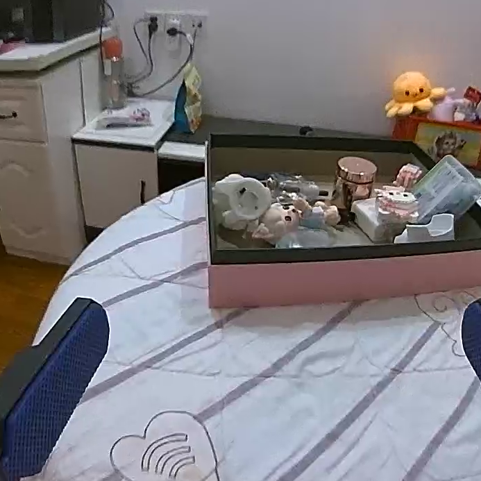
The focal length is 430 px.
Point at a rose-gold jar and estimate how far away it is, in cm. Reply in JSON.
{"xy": [355, 170], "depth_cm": 47.8}
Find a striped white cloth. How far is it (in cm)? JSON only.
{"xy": [316, 465], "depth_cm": 22.0}
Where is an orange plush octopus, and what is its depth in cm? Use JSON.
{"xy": [413, 91], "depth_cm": 138.6}
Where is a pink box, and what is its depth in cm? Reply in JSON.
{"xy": [243, 277], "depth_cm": 33.4}
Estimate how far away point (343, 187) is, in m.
0.49
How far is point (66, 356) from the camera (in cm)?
8.1
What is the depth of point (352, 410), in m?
0.26
